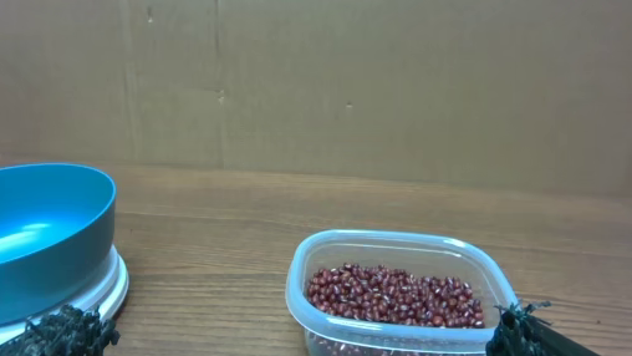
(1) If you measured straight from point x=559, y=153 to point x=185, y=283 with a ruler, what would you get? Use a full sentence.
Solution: The segment joining point x=559, y=153 and point x=185, y=283 has a length of 54.6 centimetres.
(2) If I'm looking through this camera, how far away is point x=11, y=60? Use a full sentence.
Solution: The scene depth at point x=11, y=60 is 59.7 centimetres.
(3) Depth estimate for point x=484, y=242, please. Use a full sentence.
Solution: Point x=484, y=242 sits 48.2 centimetres from the camera.
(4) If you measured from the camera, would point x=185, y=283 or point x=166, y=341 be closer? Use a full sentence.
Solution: Comparing point x=185, y=283 and point x=166, y=341, the smaller distance from the camera belongs to point x=166, y=341.
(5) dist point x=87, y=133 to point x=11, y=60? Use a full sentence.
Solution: Between point x=87, y=133 and point x=11, y=60, the distance is 15.1 centimetres.
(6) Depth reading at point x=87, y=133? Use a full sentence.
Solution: Relative to the camera, point x=87, y=133 sits at a depth of 63.7 centimetres.
